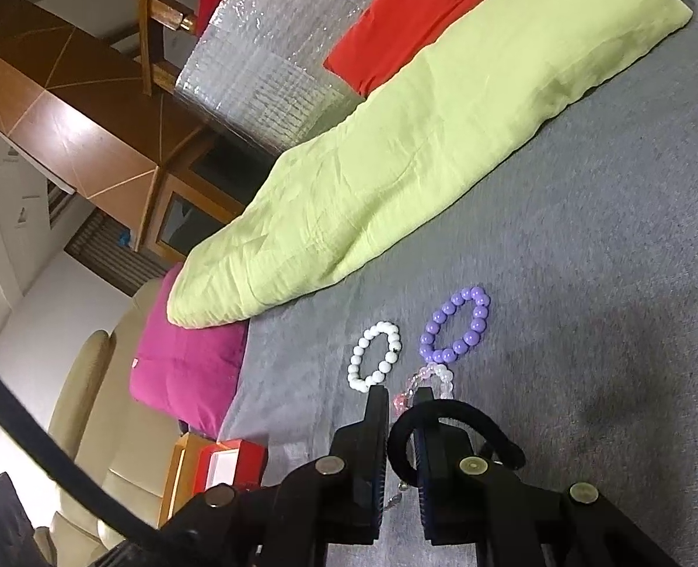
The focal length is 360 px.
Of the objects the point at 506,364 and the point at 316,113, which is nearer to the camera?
the point at 506,364

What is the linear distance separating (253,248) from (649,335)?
1.600 feet

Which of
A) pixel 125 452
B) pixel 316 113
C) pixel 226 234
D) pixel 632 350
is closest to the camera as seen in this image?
pixel 632 350

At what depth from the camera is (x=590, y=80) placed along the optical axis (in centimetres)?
21.7

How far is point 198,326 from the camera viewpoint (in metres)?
0.634

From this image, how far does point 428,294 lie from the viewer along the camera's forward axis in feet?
0.938

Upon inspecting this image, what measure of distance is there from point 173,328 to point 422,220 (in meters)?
0.595

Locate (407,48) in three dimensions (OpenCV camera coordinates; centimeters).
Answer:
(10.7, -50.8, 64.7)

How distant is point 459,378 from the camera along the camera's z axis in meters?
0.208

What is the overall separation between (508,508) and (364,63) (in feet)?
2.887

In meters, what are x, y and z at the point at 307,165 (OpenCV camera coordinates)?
(-0.075, -0.205, 0.600)

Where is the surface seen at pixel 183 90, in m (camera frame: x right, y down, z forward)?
(-0.521, -0.586, 0.897)

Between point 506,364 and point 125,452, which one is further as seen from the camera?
point 125,452

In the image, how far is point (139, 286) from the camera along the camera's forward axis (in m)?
4.098

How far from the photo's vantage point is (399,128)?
1.200 ft

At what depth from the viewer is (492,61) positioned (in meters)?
0.269

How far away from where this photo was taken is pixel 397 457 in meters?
0.103

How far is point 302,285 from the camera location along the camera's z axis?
0.486 meters

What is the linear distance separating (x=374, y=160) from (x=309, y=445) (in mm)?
305

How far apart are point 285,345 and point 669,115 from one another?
519mm

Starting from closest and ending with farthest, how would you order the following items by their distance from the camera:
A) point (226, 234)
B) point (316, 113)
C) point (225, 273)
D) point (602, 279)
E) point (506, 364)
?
point (602, 279), point (506, 364), point (225, 273), point (226, 234), point (316, 113)

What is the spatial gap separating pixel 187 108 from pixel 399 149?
0.971 metres

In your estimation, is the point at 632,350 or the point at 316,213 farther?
the point at 316,213
